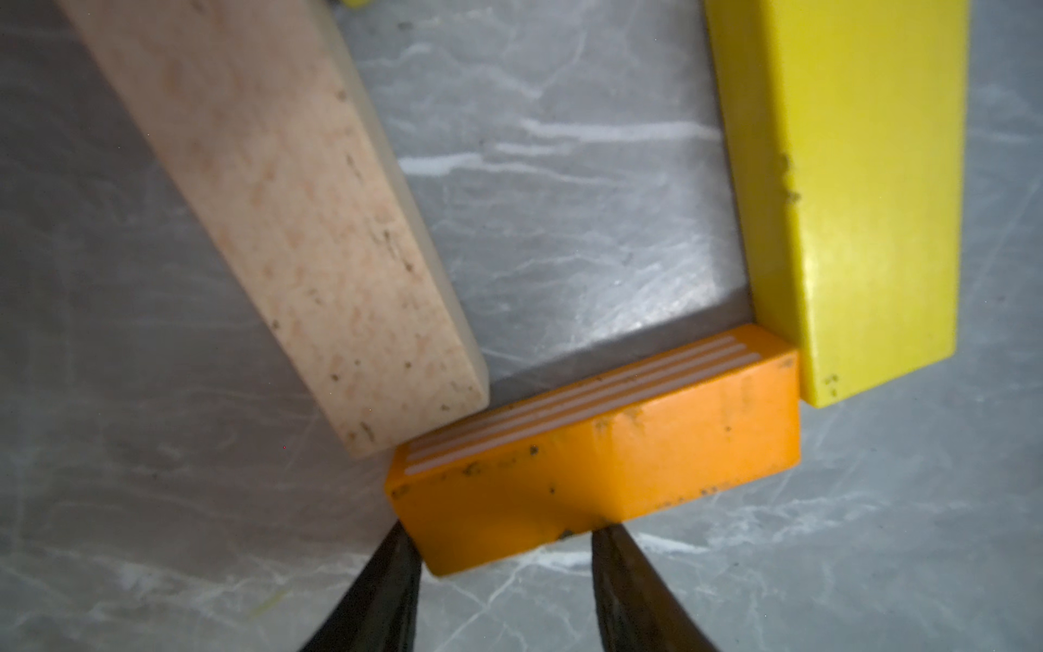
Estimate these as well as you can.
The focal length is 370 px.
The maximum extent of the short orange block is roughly 3 inches.
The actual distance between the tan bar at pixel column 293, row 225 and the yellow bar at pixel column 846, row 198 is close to 4 inches.
